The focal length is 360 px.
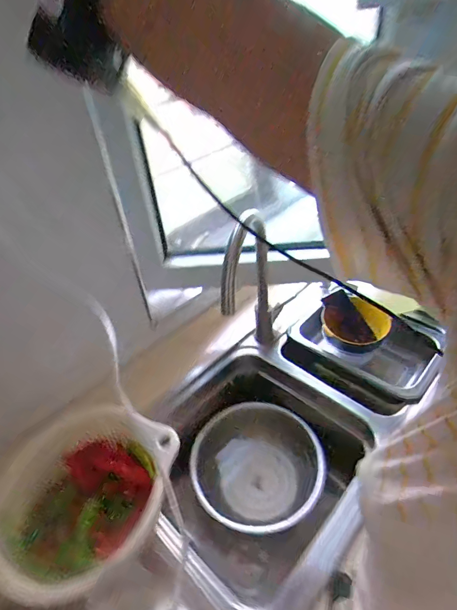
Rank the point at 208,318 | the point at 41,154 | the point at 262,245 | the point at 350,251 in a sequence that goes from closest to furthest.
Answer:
1. the point at 350,251
2. the point at 41,154
3. the point at 262,245
4. the point at 208,318

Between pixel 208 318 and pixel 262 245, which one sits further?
pixel 208 318

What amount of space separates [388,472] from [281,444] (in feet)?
1.803

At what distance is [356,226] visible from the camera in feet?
0.811

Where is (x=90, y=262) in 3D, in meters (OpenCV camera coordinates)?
(-0.271, -0.083, 0.708)

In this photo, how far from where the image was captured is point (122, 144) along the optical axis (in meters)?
0.609

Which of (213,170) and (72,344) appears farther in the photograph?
(213,170)

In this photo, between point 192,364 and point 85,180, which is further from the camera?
point 192,364

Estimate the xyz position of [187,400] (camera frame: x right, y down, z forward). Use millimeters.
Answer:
(-94, 218, 821)

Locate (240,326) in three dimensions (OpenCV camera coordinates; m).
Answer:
(0.028, 0.051, 0.842)

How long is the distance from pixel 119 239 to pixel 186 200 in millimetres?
262

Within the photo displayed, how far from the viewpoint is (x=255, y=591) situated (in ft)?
2.068

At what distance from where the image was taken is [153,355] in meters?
0.809

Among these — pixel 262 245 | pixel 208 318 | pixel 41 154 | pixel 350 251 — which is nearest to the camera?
pixel 350 251

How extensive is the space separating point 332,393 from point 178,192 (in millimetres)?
583

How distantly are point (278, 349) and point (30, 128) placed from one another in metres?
0.619

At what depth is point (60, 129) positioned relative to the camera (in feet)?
1.768

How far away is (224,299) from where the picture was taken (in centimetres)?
55.1

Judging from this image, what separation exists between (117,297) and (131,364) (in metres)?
0.151

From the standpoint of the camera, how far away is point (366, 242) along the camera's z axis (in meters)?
0.257

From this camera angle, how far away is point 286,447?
31.17 inches

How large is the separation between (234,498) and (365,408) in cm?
32.5

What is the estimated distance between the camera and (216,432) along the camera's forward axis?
80.4 cm
